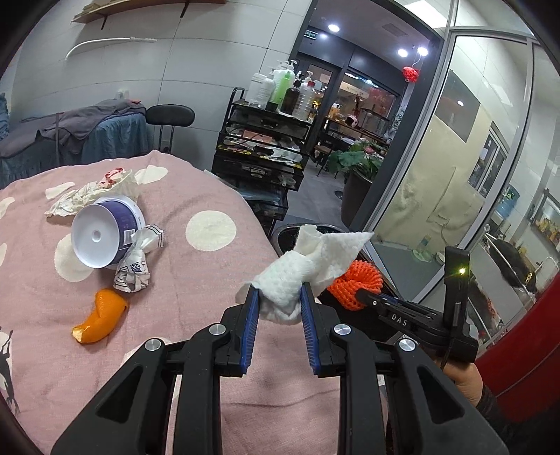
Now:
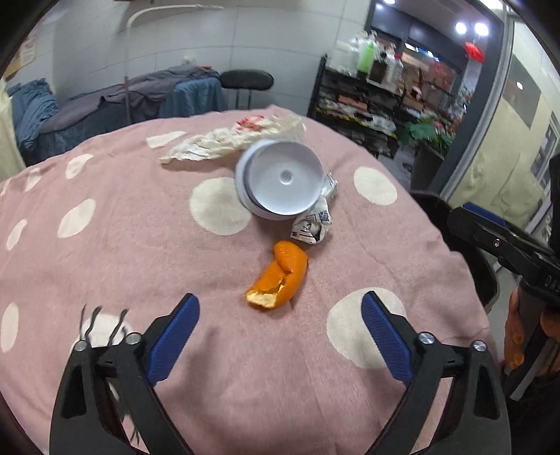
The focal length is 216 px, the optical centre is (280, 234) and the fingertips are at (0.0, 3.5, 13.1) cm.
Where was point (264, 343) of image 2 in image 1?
[75, 367]
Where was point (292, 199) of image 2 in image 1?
[100, 254]
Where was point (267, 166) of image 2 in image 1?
[84, 226]
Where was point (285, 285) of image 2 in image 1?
[91, 327]
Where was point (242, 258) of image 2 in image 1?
[81, 302]
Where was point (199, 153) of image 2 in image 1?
[67, 209]
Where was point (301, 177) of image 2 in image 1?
[106, 235]
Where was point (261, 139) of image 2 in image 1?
[100, 197]
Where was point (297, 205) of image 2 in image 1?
[104, 259]
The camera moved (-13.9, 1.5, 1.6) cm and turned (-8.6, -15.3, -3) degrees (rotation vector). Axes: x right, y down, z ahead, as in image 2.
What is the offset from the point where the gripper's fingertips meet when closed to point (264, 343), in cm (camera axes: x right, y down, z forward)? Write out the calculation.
In image 1: (75, 367)
Lens distortion: too large to triangulate
Depth by eye ≈ 13.1 cm
Right of the camera ≈ -1.1 cm
Down from the camera ≈ 7.2 cm
Offset = (right, down, depth) - fingertips = (-1.1, 7.2, 13.1) - (0.0, 3.5, 13.1) = (-1.1, 3.7, 0.0) cm
Between the fingers? no
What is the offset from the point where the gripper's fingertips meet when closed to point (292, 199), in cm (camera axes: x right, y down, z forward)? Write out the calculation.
In image 1: (100, 254)
Lens distortion: too large to triangulate
Depth by eye ≈ 17.8 cm
Right of the camera = (x - centre x) · depth / focal length = (292 - 280) · 17.8 / 216 = 1.0 cm
Down from the camera = (y - centre y) · depth / focal length = (199 - 234) · 17.8 / 216 = -2.9 cm
Offset = (right, down, depth) - fingertips = (1.0, -2.9, 17.8) - (0.0, 3.5, 13.1) = (1.0, -6.4, 4.7) cm
Between the fingers? no
